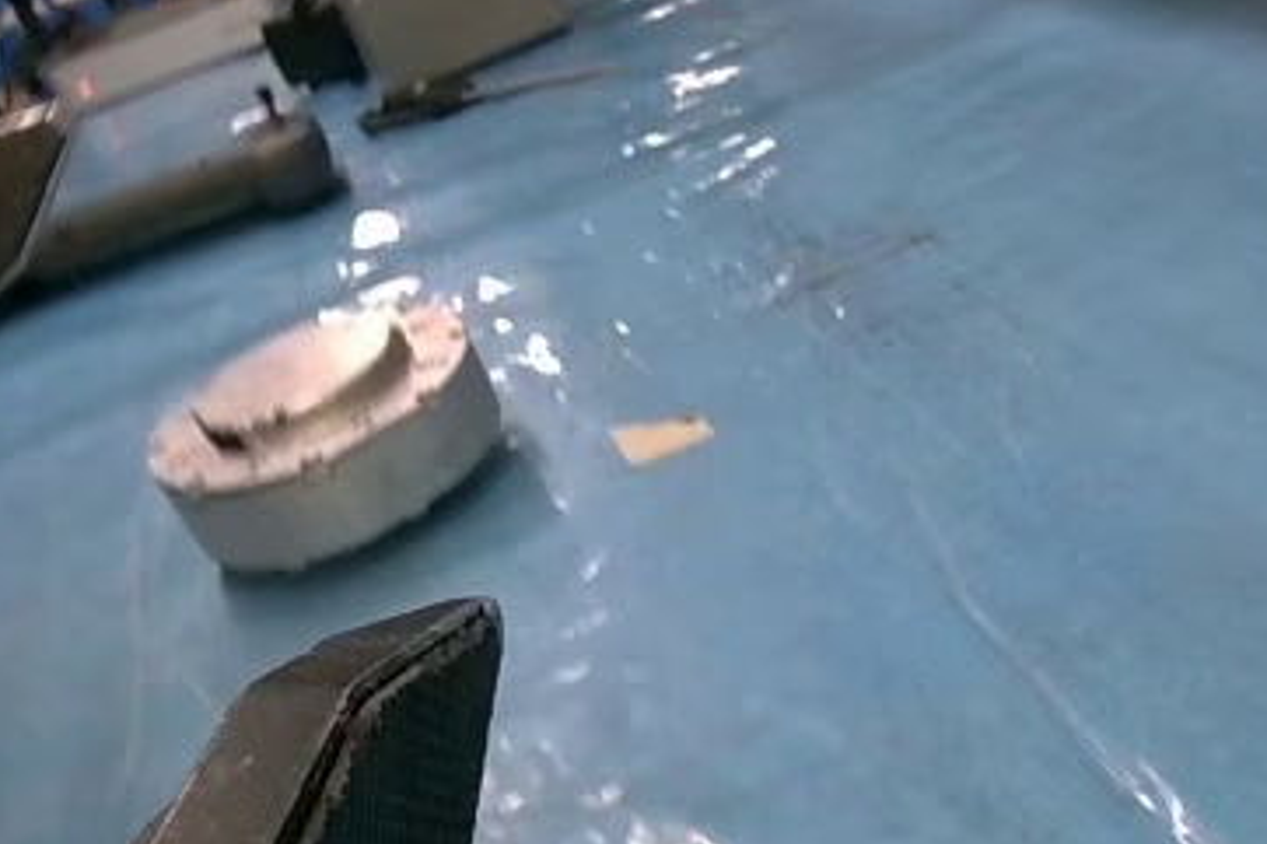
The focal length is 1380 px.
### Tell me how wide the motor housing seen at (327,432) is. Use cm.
~8.3cm.

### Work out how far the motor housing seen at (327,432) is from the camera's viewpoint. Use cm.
~33.1cm.

